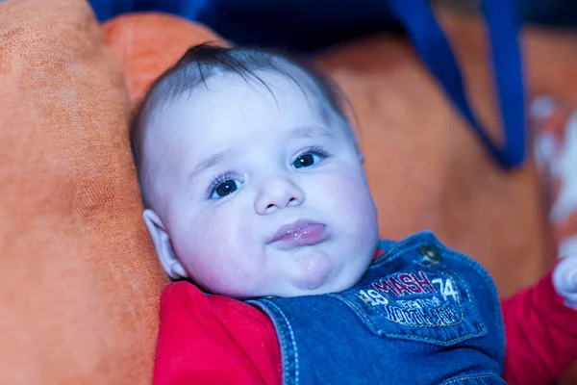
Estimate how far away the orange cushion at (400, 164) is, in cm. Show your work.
Endpoints: (100, 25), (548, 264)
Physical span ≈ 32.7 cm
Apparent span = √((548 − 100)² + (264 − 25)²) = 508 px
Focal length ≈ 1200 px
Depth = focal length × physical span ÷ apparent span = 1200 × 32.7 ÷ 508 = 77.2 cm
